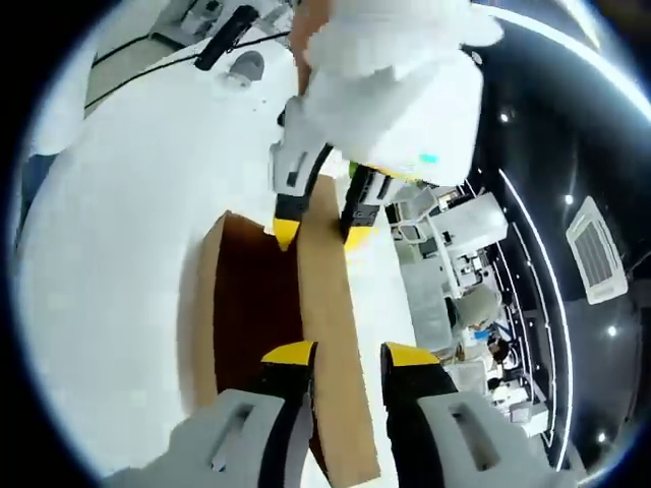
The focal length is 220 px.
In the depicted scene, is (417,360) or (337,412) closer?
(417,360)

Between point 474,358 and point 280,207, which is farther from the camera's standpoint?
point 474,358

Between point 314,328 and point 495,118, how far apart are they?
475.6 cm

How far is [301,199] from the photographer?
5.92 inches

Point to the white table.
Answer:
[112,203]

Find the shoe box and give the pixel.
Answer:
(248, 304)

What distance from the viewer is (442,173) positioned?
82mm

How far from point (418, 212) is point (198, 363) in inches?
98.48

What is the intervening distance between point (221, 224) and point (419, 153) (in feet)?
0.817

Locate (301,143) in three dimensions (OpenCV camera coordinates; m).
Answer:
(-0.021, -0.062, 0.115)

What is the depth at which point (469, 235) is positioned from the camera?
4.431 metres

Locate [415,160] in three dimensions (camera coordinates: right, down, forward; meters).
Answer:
(0.031, -0.036, 0.077)

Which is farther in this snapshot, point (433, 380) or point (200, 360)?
point (200, 360)

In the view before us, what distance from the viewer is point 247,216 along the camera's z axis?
15.51 inches

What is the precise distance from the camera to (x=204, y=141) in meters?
0.349

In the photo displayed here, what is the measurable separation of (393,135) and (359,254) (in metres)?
0.653

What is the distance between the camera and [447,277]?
268.4 centimetres

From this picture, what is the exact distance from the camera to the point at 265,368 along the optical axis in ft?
0.255

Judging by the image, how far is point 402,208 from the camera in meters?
2.511
